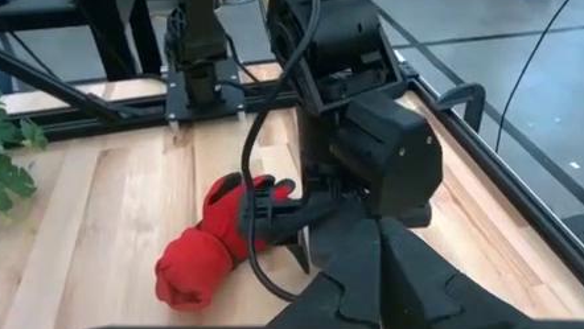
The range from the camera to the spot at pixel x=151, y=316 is 431 millimeters.
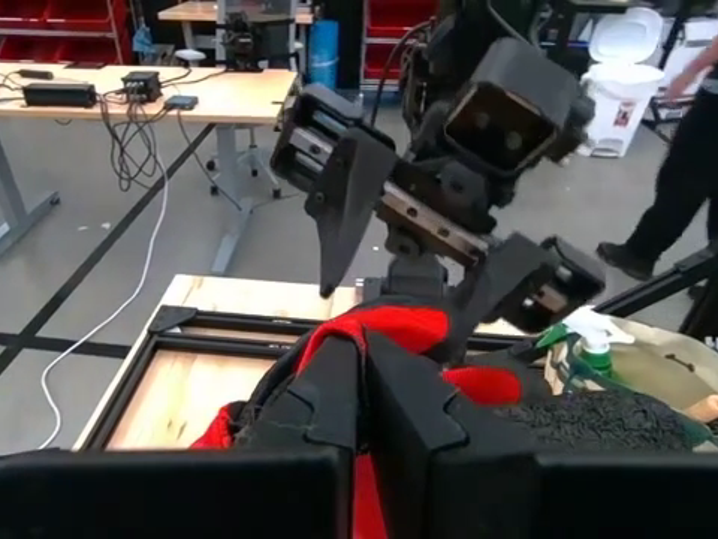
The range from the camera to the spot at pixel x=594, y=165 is 3545 millimeters.
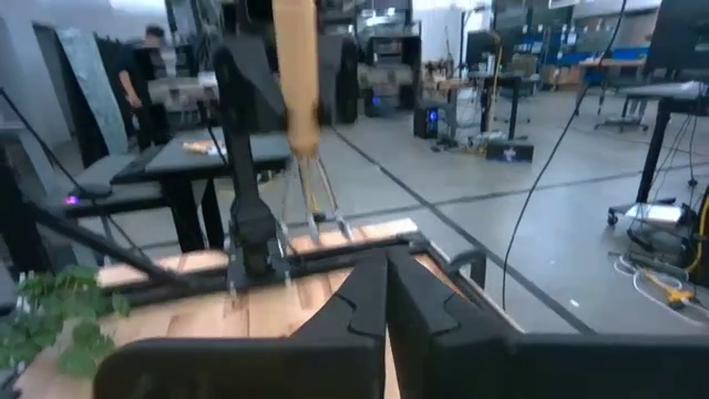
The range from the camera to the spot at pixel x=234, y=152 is 626 millimeters.
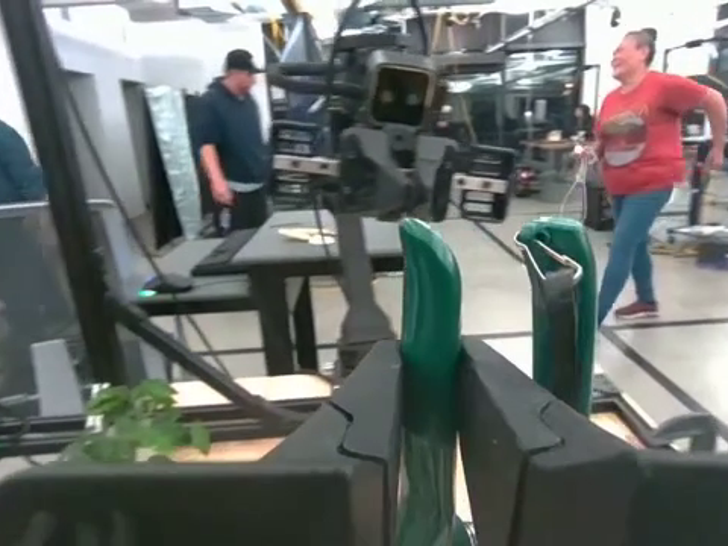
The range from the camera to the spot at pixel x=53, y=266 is 1194 millimeters.
